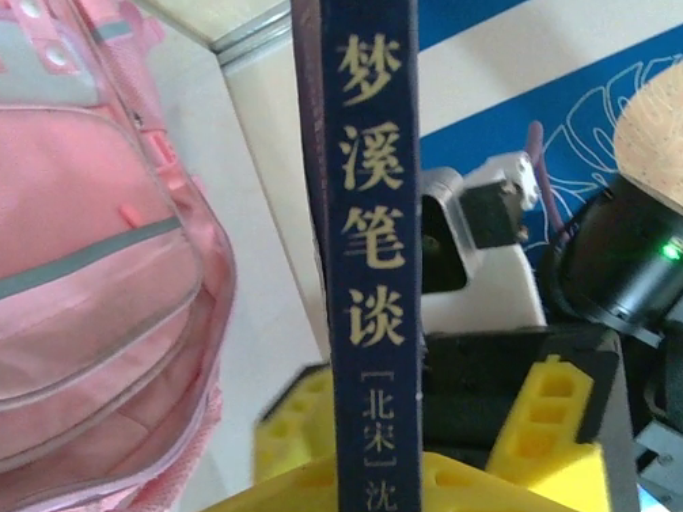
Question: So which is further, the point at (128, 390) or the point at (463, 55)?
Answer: the point at (463, 55)

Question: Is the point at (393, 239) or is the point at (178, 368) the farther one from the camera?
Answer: the point at (178, 368)

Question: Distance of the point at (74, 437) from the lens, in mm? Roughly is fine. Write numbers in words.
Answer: two hundred eighty-three millimetres

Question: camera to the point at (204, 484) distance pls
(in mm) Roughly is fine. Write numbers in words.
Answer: four hundred thirty-one millimetres

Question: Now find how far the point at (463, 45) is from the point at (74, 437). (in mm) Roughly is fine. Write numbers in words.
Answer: six hundred sixty-three millimetres

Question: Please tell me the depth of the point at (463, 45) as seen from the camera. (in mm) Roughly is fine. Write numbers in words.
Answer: seven hundred twenty-nine millimetres

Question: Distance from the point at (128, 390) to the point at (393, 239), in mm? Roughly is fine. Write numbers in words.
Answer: three hundred eight millimetres

